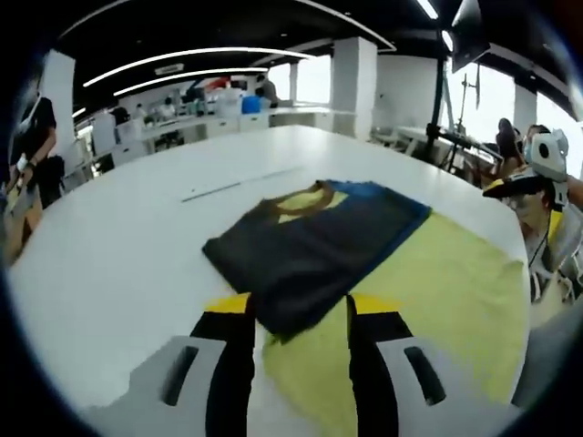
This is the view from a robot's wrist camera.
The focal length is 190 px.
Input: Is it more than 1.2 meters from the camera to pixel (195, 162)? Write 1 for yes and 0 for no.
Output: 0
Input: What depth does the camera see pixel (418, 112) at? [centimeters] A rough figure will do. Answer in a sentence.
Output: The distance between the lens and pixel (418, 112) is 335 centimeters.
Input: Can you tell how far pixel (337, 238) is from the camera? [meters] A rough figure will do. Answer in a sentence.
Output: Along the camera's viewing axis, pixel (337, 238) is 0.23 meters out.
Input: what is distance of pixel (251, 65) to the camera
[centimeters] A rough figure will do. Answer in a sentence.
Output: The distance from the camera to pixel (251, 65) is 507 centimeters.
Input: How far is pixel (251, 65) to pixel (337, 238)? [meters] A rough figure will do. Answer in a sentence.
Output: In the real scene, pixel (251, 65) and pixel (337, 238) are separated by 7.29 meters, point to point.
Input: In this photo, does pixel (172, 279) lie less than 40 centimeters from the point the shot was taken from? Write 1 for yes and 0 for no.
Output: 1
